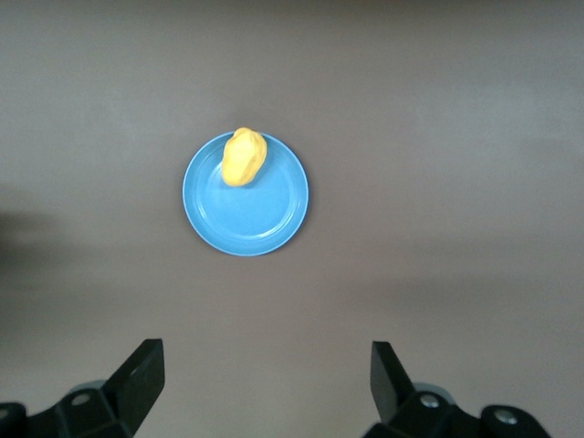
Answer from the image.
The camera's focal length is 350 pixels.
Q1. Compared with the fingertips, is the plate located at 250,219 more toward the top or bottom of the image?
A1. Top

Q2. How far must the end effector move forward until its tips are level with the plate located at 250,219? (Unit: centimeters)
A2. 42.2 cm

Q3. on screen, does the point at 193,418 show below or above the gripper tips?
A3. Below

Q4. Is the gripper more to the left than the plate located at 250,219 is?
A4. Nope

